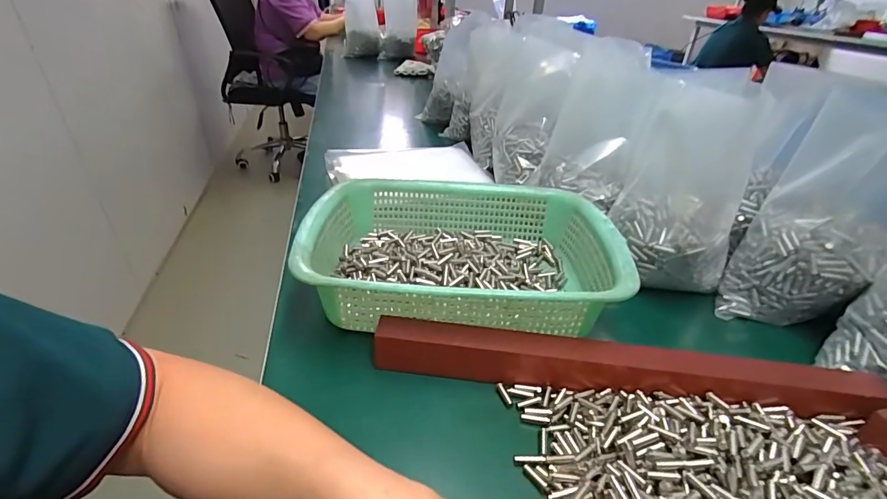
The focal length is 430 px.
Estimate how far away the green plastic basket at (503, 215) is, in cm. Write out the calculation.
Endpoints: (288, 259), (635, 265)
Actual size ≈ 36.2 cm
Size in the image = √((635 − 288)² + (265 − 259)²) = 347 px
Distance from the camera = focal length × actual size ÷ size in the image = 430 × 36.2 ÷ 347 = 44.9 cm
